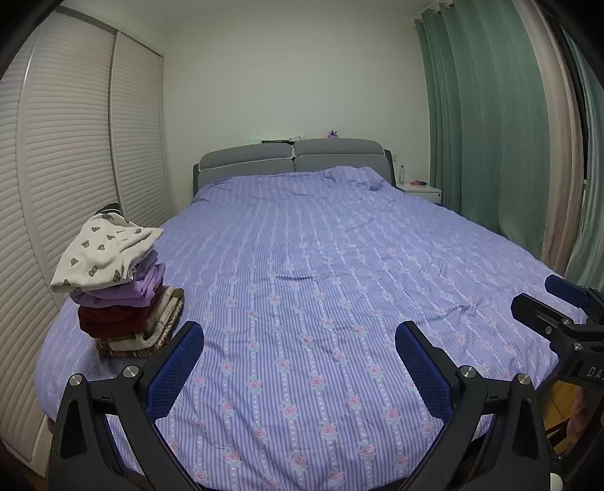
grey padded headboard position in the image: [287, 161]
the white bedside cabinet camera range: 208.9 centimeters.
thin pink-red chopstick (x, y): No thin pink-red chopstick in view.
